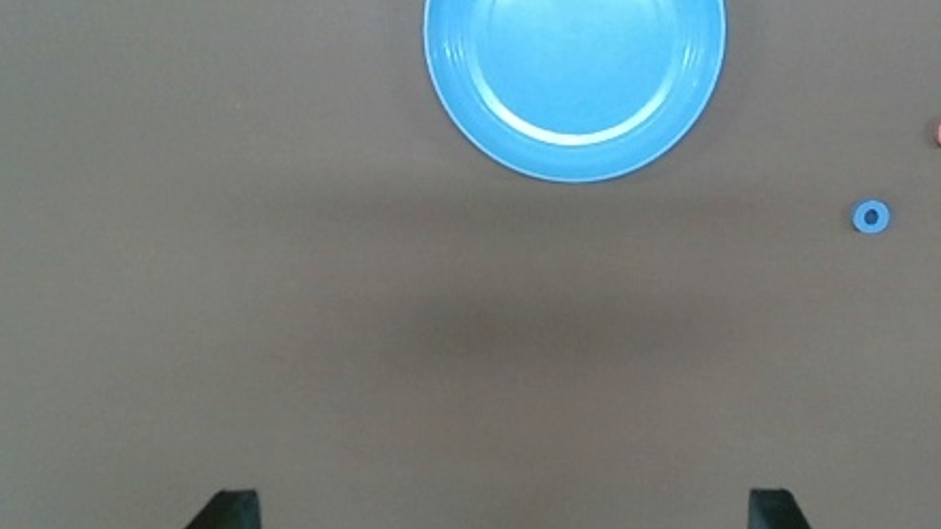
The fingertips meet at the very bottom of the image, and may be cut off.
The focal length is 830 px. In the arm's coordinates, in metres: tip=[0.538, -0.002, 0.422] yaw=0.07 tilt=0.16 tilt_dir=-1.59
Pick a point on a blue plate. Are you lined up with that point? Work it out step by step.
Blue plate: at (575, 9)
Spot straight below the gripper: (551, 138)
Gap right in the image ≈ 0.018 m
Gap up in the image ≈ 0.086 m
Image right, in the arm's axes = (cos(yaw), sin(yaw)) = (cos(0.07), sin(0.07)) = (0.998, 0.070)
Image up, in the arm's axes = (-sin(yaw), cos(yaw)) = (-0.070, 0.998)
Move = gap right · image right + gap up · image up = 0.018 · (0.998, 0.070) + 0.086 · (-0.070, 0.998) = (0.012, 0.087) m
New position = tip + move = (0.538, -0.002) + (0.012, 0.087) = (0.550, 0.085) m
Distance to move = √(0.012² + 0.087²) = 0.088 m
Lined up (within 0.02 m)? 0.088 ≥ 0.02, so no
